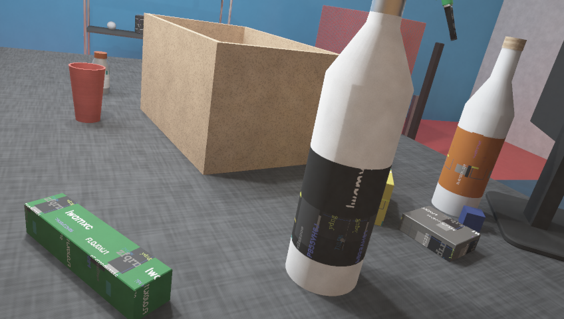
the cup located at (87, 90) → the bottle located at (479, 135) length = 72 cm
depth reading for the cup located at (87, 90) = 76 cm
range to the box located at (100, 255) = 37 cm
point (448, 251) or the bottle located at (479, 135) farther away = the bottle located at (479, 135)
